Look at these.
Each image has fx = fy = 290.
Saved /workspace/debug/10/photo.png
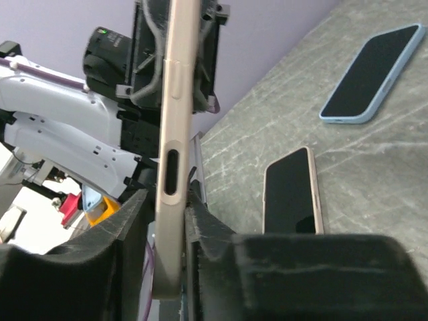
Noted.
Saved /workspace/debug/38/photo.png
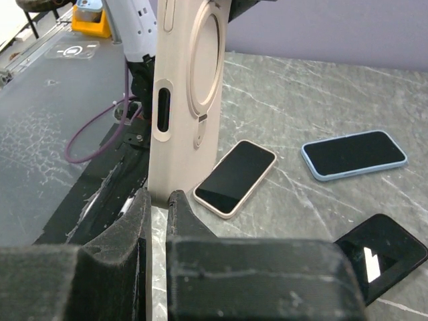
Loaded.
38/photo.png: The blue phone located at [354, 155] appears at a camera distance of 47 cm.
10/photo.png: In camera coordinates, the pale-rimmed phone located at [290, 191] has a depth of 37 cm.
